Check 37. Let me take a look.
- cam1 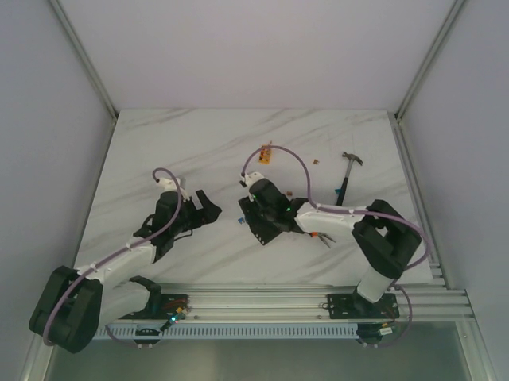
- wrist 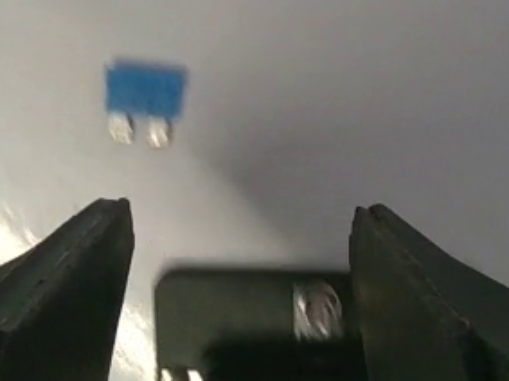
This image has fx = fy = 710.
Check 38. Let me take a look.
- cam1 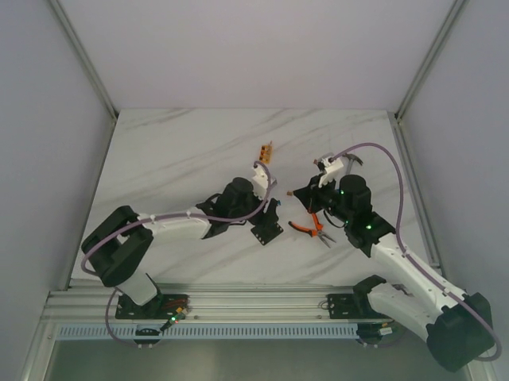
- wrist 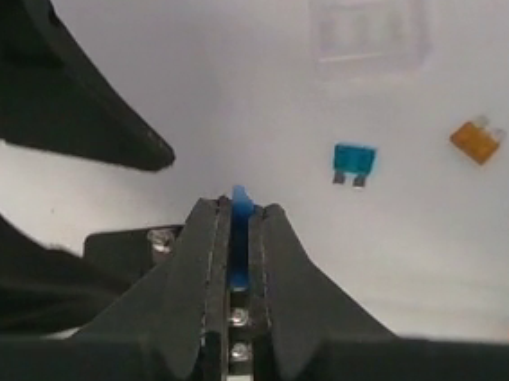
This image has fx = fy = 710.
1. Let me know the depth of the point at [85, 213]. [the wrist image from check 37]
13.2 cm.
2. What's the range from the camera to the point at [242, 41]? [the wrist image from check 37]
The camera is 17.6 cm from the point at [242, 41].
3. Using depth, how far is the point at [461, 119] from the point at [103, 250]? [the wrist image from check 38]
~18.4 cm
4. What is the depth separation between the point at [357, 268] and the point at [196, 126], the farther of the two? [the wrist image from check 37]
Just about 3.7 cm.
